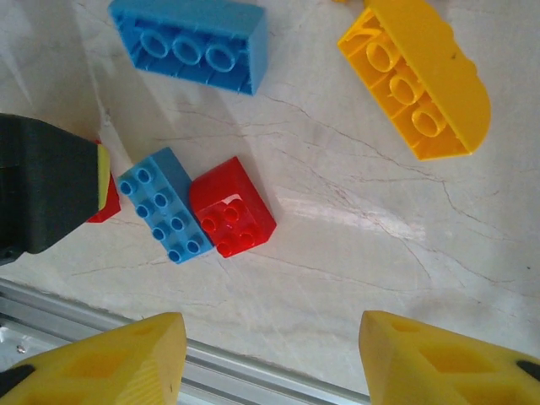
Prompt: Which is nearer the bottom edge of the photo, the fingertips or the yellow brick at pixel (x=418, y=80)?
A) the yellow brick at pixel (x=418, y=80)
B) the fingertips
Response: B) the fingertips

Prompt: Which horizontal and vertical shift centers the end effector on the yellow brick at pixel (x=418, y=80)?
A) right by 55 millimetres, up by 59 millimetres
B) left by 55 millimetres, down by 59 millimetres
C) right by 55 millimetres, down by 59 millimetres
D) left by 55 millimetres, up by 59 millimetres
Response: A) right by 55 millimetres, up by 59 millimetres

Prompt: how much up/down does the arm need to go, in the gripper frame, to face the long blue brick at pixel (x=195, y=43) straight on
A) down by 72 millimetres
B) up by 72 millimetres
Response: B) up by 72 millimetres

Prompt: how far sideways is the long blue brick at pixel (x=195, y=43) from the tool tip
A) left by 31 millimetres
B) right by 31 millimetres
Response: A) left by 31 millimetres

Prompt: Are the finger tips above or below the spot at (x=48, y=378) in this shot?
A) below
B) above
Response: B) above

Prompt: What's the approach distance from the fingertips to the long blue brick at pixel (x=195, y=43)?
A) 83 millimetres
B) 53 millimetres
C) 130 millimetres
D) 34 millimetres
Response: A) 83 millimetres

